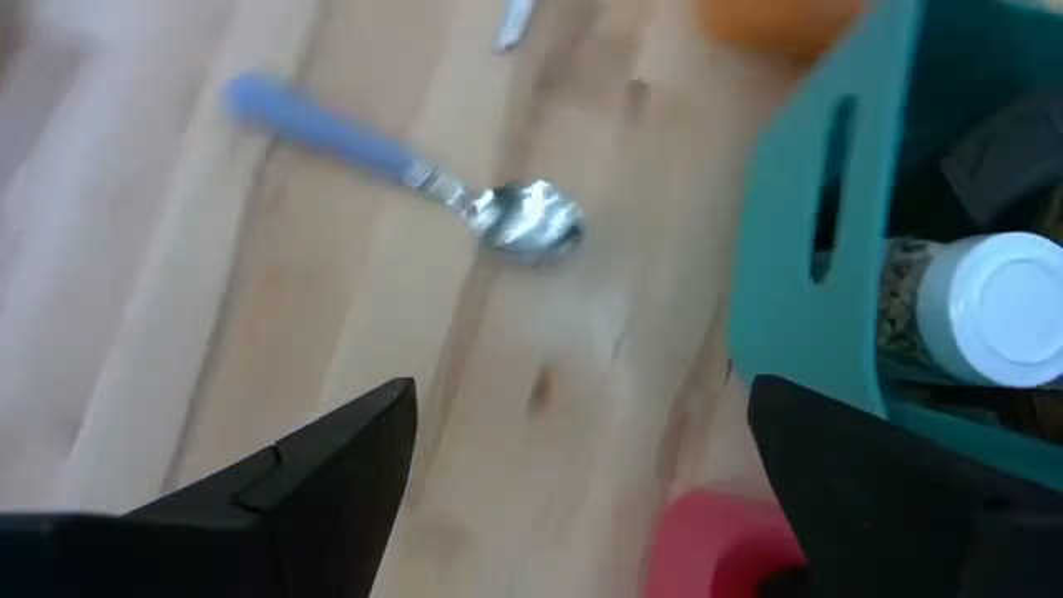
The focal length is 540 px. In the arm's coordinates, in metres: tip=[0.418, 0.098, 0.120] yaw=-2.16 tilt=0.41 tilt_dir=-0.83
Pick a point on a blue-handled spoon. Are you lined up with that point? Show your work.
Blue-handled spoon: at (417, 166)
Where the gripper would land: (529, 363)
Offset right in the picture ≈ -0.049 m
Offset up in the picture ≈ 0.086 m
Picture right, in the arm's axes = (cos(yaw), sin(yaw)) = (cos(-2.16), sin(-2.16)) = (-0.556, -0.831)
Picture up, in the arm's axes = (-sin(yaw), cos(yaw)) = (0.831, -0.556)
Move = offset right × picture right + offset up × picture up = -0.049 × (-0.556, -0.831) + 0.086 × (0.831, -0.556) = (0.099, -0.007) m
New position = tip + move = (0.418, 0.098) + (0.099, -0.007) = (0.517, 0.091) m
Distance to move = √(0.099² + (-0.007)²) = 0.099 m
Lined up (within 0.02 m)? 0.099 ≥ 0.02, so no
